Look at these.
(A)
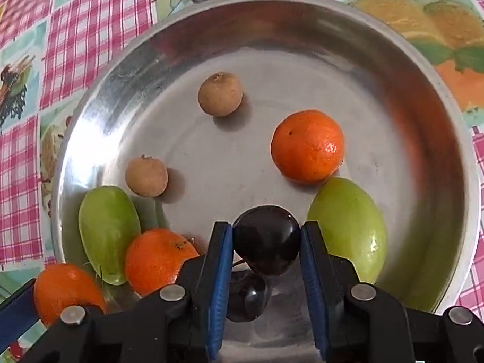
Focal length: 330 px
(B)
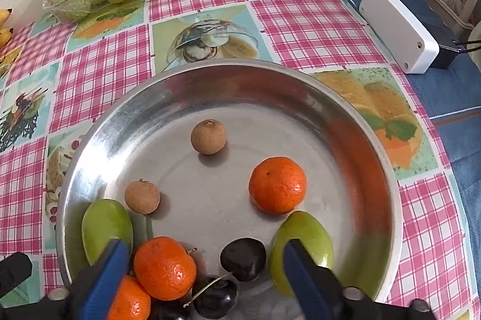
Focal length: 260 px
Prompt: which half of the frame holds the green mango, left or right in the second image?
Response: Left

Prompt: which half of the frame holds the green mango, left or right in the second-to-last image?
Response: Right

